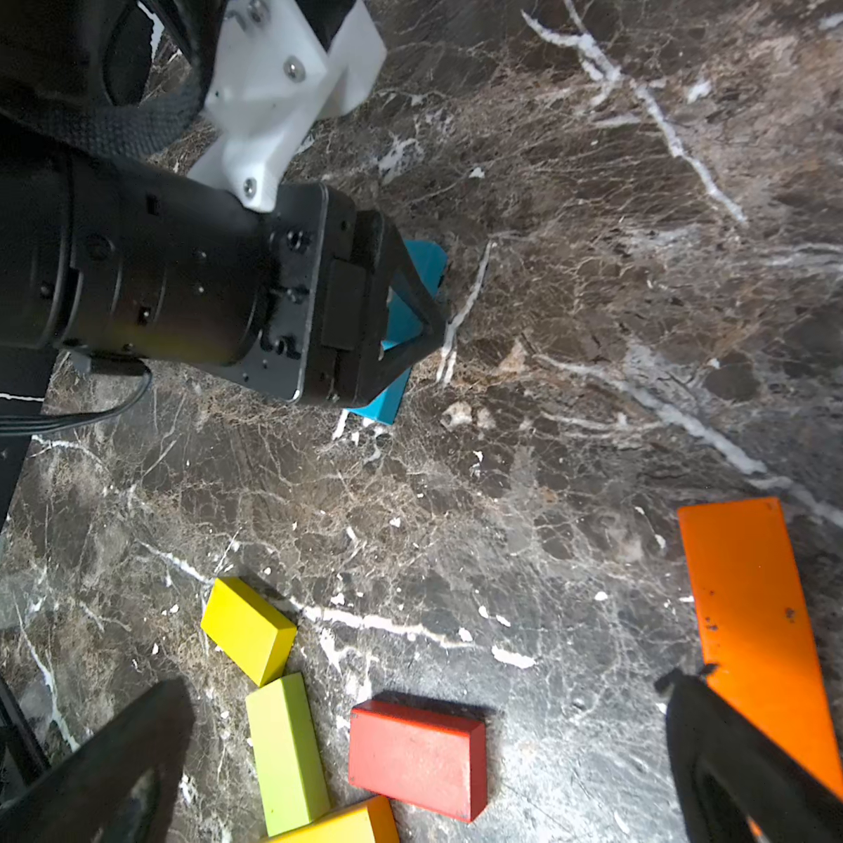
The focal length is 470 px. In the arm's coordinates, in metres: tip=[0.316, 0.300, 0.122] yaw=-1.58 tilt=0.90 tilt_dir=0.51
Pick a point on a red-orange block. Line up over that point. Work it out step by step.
Red-orange block: at (419, 753)
Going straight down, the gripper lands at: (571, 645)
Offset right in the image ≈ -0.062 m
Offset up in the image ≈ -0.042 m
Image right, in the arm's axes = (cos(yaw), sin(yaw)) = (cos(-1.58), sin(-1.58)) = (-0.009, -1.000)
Image up, in the arm's axes = (-sin(yaw), cos(yaw)) = (1.000, -0.009)
Move = offset right × image right + offset up × image up = -0.062 × (-0.009, -1.000) + (-0.042) × (1.000, -0.009) = (-0.041, 0.062) m
Goal = tip + move = (0.316, 0.300) + (-0.041, 0.062) = (0.275, 0.362) m
Length of the move = √((-0.041)² + 0.062²) = 0.074 m
Already lined up (within 0.02 m)? 0.074 ≥ 0.02, so no
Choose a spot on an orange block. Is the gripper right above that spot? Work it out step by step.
Orange block: at (760, 651)
Going straight down, the gripper lands at: (571, 645)
Offset right in the image ≈ 0.061 m
Offset up in the image ≈ 0.004 m
Image right, in the arm's axes = (cos(yaw), sin(yaw)) = (cos(-1.58), sin(-1.58)) = (-0.009, -1.000)
Image up, in the arm's axes = (-sin(yaw), cos(yaw)) = (1.000, -0.009)
Move = offset right × image right + offset up × image up = 0.061 × (-0.009, -1.000) + 0.004 × (1.000, -0.009) = (0.003, -0.061) m
Goal = tip + move = (0.316, 0.300) + (0.003, -0.061) = (0.319, 0.239) m
Length of the move = √(0.003² + (-0.061)²) = 0.061 m
Lined up (within 0.02 m)? 0.061 ≥ 0.02, so no
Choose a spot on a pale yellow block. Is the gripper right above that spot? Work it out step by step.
Pale yellow block: at (250, 630)
Going straight down, the gripper lands at: (571, 645)
Offset right in the image ≈ -0.170 m
Offset up in the image ≈ -0.003 m
Image right, in the arm's axes = (cos(yaw), sin(yaw)) = (cos(-1.58), sin(-1.58)) = (-0.009, -1.000)
Image up, in the arm's axes = (-sin(yaw), cos(yaw)) = (1.000, -0.009)
Move = offset right × image right + offset up × image up = -0.170 × (-0.009, -1.000) + (-0.003) × (1.000, -0.009) = (-0.001, 0.170) m
Goal = tip + move = (0.316, 0.300) + (-0.001, 0.170) = (0.315, 0.470) m
Length of the move = √((-0.001)² + 0.170²) = 0.170 m
Lined up (within 0.02 m)? 0.170 ≥ 0.02, so no
